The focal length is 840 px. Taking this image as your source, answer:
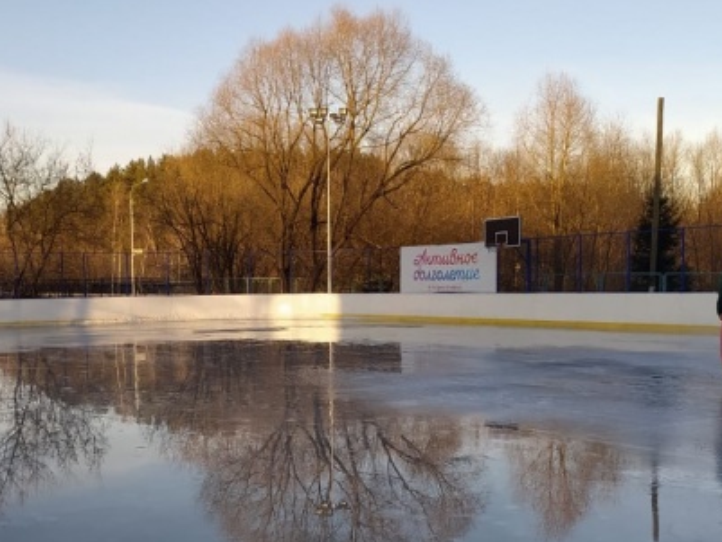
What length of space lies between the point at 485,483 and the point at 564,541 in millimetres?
1471

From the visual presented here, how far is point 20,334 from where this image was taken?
26424 millimetres

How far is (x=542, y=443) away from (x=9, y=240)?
34824mm

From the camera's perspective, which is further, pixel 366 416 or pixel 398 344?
pixel 398 344

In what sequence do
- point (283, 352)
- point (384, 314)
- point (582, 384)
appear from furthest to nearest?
point (384, 314) → point (283, 352) → point (582, 384)

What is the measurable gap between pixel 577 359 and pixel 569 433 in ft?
29.1

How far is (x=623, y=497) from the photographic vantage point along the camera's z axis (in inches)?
254

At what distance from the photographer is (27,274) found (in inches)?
1391

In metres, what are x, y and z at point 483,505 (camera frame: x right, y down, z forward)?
(0.88, 1.69, 6.15)

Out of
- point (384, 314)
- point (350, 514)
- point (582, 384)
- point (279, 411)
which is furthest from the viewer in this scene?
point (384, 314)

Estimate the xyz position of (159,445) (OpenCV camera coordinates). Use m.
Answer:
(-2.02, 1.75, 8.22)

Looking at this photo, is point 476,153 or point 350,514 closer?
point 350,514

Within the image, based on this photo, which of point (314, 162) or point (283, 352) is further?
point (314, 162)

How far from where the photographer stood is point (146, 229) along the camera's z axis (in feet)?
255

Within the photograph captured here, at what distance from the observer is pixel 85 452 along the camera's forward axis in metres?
7.83

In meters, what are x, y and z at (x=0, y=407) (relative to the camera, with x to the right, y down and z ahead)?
(-4.68, 1.78, 10.49)

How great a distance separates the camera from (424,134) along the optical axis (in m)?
44.8

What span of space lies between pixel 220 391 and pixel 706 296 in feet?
58.7

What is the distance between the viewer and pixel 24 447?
8.03m

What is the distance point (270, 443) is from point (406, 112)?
38003 millimetres

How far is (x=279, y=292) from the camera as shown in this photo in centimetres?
4074

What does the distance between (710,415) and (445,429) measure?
3.45 m

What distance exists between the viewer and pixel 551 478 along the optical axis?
7007 millimetres
